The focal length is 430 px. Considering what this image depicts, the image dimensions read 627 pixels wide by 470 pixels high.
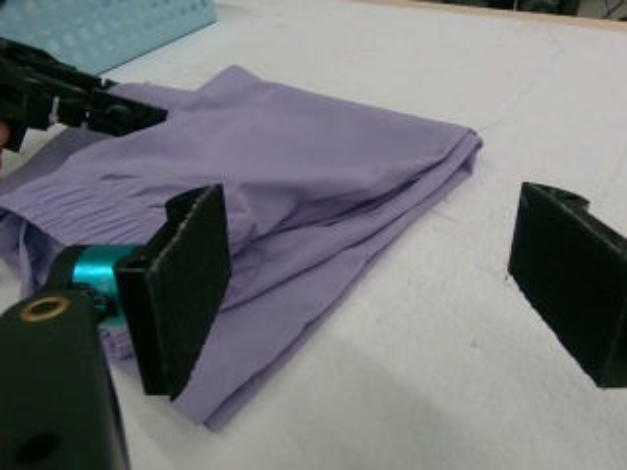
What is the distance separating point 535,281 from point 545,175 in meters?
0.145

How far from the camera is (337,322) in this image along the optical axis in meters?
0.176

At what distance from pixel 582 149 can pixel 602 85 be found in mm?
81

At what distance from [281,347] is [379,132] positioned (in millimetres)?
138

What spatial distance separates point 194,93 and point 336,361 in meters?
0.220

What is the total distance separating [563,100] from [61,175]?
0.296 metres

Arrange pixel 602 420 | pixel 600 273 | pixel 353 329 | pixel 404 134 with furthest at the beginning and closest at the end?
pixel 404 134
pixel 353 329
pixel 602 420
pixel 600 273

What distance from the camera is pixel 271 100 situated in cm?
29.6

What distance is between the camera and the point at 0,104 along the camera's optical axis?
21.9 cm

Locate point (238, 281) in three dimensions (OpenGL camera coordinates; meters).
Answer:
(-0.033, -0.020, -0.191)

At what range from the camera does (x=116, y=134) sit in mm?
257

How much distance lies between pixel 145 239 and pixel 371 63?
0.249m

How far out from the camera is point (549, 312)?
94 mm

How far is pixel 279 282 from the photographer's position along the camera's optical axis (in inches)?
7.53

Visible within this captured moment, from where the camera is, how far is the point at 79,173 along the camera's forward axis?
21.7cm

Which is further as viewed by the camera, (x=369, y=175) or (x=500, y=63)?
(x=500, y=63)

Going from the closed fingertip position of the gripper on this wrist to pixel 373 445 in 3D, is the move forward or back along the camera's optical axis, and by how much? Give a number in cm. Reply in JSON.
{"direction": "forward", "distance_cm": 2.7}

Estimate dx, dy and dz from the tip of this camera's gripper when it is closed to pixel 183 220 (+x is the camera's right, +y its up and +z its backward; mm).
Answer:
(-42, 9, 21)

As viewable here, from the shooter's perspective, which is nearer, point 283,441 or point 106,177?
point 283,441

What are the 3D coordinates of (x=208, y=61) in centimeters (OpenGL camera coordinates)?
(-9.9, 16.4, -40.8)

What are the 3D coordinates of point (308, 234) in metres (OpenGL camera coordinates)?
(-0.002, 0.000, -0.201)

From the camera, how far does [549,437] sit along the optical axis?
13.0 cm

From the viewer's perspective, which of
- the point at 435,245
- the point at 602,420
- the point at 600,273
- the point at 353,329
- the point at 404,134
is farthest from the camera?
the point at 404,134

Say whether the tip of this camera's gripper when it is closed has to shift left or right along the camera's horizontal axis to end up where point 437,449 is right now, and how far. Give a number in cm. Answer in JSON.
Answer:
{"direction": "right", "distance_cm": 2.5}

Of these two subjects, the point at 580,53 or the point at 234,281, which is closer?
the point at 234,281

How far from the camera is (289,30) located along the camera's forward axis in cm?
43.8

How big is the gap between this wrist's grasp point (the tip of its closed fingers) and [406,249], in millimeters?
90
